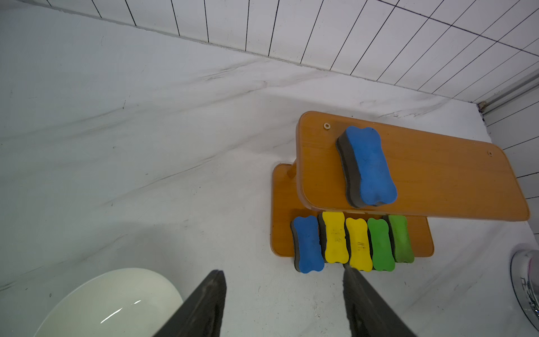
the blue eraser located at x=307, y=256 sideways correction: right by 39 mm
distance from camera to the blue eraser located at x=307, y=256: 256 mm
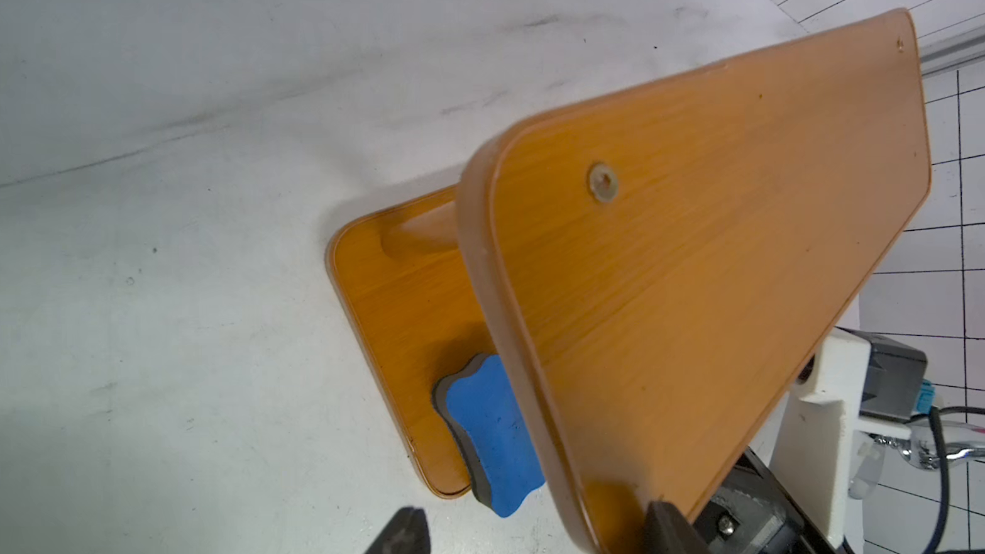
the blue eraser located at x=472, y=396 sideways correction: left by 24 mm
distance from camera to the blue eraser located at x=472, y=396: 198 mm
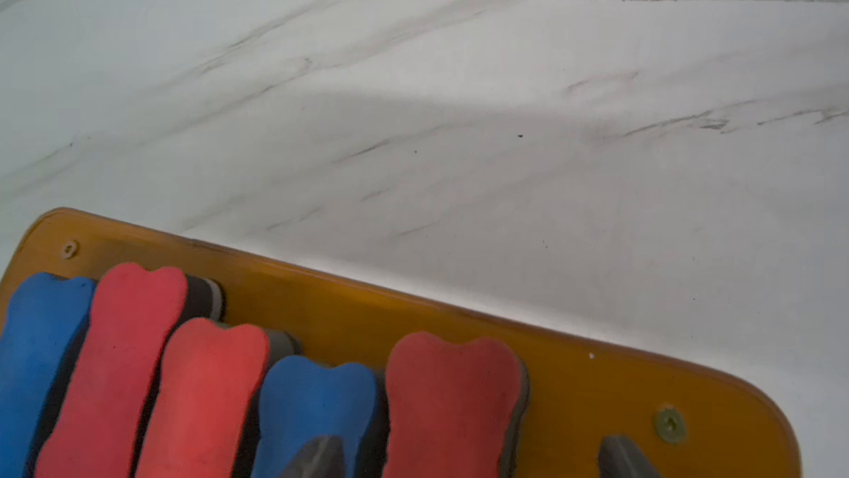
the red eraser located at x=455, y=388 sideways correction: left by 4 mm
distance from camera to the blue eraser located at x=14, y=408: 158 mm
